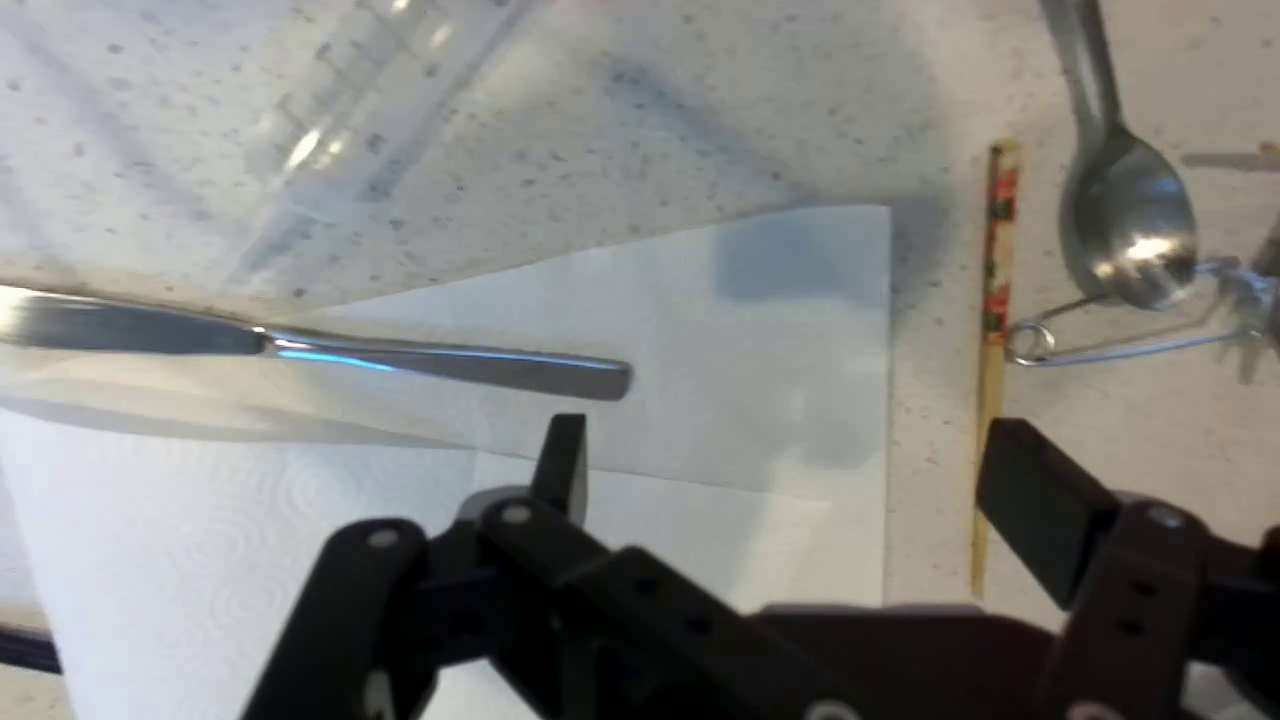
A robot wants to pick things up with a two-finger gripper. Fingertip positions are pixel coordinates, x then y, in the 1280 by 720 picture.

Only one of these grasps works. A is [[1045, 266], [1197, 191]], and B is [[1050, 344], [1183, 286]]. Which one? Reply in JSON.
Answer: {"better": "A", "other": "slips"}

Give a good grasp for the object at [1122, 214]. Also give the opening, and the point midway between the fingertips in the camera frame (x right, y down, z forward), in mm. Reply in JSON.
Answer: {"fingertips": [[1048, 252], [1191, 184]], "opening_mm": 55, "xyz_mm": [173, -53, 268]}

